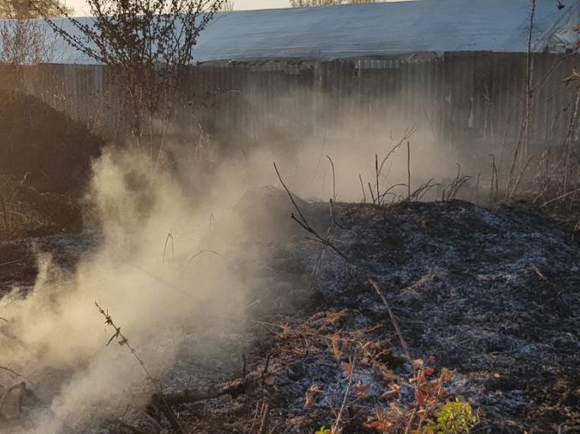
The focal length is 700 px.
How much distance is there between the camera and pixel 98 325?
495 cm

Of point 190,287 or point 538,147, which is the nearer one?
point 190,287

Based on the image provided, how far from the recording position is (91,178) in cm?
1137

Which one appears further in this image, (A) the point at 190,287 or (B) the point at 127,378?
(A) the point at 190,287

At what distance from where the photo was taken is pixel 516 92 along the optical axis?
1364 cm

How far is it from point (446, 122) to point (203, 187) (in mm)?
6111

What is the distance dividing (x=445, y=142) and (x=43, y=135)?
24.7ft

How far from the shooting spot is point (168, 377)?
13.8 feet

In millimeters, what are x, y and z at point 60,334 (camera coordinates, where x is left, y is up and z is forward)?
(1591, -813, 4769)

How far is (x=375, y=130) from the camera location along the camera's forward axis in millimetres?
14826

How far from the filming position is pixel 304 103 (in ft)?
52.4

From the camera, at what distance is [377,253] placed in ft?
20.7

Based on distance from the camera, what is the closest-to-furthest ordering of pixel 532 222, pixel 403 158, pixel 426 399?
pixel 426 399
pixel 532 222
pixel 403 158

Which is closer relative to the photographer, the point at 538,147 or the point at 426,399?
the point at 426,399

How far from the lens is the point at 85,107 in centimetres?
1817

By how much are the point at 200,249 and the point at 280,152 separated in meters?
7.66

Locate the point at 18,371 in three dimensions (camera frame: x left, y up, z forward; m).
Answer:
(1.66, -0.94, 4.18)

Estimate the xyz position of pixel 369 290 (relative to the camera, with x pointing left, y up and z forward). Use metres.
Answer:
(-0.63, -0.59, 5.64)

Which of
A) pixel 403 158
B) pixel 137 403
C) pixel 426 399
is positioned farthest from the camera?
pixel 403 158

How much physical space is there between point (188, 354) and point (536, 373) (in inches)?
84.1

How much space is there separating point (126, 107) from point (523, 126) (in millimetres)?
4534

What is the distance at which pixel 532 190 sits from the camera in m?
9.18

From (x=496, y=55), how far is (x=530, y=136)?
1749 mm
